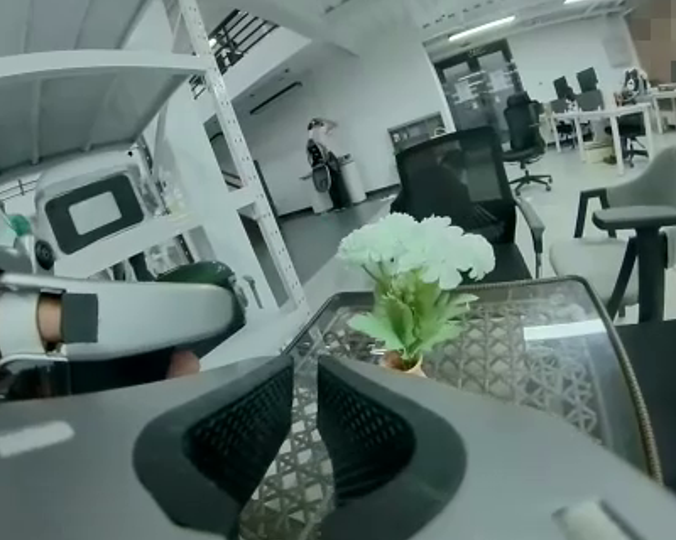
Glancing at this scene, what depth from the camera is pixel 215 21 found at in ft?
8.491

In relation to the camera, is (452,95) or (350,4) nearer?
(350,4)

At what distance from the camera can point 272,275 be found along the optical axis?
264.8 centimetres

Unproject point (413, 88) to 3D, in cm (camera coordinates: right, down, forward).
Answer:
(122.5, -273.2, 327.7)

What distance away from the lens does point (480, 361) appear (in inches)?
15.43

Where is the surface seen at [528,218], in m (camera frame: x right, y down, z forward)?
(0.642, -0.153, 0.752)

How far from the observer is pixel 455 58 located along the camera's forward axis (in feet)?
12.210

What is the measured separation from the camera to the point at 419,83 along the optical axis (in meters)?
3.216

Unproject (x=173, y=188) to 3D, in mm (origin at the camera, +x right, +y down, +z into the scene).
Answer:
(-549, -263, 716)

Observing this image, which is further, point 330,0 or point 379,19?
point 379,19

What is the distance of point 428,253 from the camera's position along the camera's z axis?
20.1 centimetres

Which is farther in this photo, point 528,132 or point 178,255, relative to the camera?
point 528,132

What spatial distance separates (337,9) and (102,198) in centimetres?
338.8

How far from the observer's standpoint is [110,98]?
0.447 metres

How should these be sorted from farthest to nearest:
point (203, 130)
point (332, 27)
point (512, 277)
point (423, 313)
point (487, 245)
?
point (332, 27)
point (203, 130)
point (512, 277)
point (423, 313)
point (487, 245)

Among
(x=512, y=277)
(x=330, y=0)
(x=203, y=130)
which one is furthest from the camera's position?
(x=330, y=0)

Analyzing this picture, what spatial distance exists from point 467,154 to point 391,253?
105.0 cm

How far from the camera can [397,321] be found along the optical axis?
0.254m

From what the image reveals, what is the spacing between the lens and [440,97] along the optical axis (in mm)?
3219

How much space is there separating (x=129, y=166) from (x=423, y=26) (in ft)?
16.534

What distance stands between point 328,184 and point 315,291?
8.459ft

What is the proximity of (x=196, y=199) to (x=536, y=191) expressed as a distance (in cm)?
345.2

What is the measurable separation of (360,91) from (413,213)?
11.526 ft
